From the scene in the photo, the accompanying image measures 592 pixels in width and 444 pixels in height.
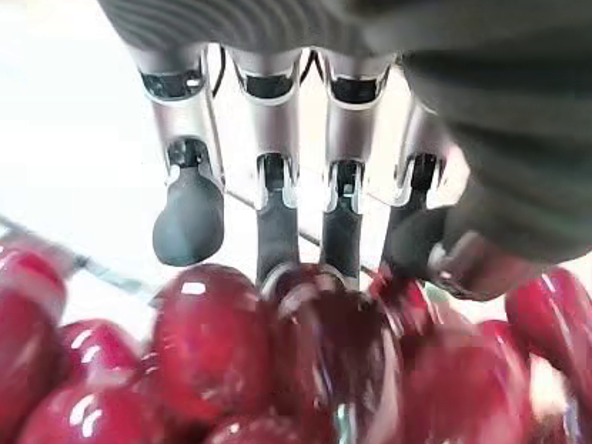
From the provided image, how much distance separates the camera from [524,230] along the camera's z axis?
6.2 centimetres

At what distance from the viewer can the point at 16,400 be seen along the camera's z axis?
8.1 cm

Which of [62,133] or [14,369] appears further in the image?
[62,133]

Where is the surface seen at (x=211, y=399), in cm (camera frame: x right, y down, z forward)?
(-1.5, 3.1, 7.6)

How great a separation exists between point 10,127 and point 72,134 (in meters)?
0.018

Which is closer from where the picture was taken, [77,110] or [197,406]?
[197,406]

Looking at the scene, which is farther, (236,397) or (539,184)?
(236,397)

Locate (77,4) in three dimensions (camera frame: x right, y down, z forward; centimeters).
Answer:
(-9.5, -9.3, 21.3)

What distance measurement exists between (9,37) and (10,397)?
15.5 cm

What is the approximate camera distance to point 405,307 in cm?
10.0

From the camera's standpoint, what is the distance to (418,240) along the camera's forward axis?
0.312 ft

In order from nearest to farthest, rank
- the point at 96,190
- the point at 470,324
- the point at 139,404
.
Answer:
the point at 139,404
the point at 470,324
the point at 96,190

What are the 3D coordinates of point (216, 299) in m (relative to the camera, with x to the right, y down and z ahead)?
(-0.015, 0.015, 0.084)

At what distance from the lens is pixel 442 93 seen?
2.30 inches

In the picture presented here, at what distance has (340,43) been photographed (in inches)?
3.15

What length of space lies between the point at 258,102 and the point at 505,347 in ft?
0.279

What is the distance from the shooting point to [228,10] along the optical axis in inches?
2.98

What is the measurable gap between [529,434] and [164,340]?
0.078m

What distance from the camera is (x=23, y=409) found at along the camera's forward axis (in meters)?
0.082

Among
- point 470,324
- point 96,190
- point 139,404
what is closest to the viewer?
point 139,404

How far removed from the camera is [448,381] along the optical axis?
86mm

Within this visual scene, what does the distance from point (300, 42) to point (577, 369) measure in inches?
3.78

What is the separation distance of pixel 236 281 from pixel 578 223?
0.059 meters
